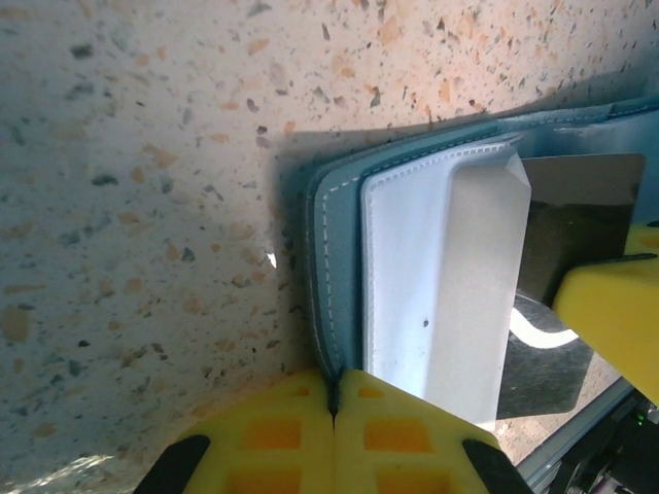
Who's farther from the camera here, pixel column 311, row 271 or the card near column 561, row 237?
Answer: the card near column 561, row 237
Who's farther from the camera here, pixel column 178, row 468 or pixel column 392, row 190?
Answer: pixel column 392, row 190
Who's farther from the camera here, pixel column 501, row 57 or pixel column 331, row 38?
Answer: pixel column 501, row 57
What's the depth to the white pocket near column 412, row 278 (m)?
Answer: 0.087 m
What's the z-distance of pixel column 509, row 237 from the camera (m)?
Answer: 0.098 m
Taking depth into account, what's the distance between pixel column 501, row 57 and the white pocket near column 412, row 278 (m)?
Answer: 0.056 m
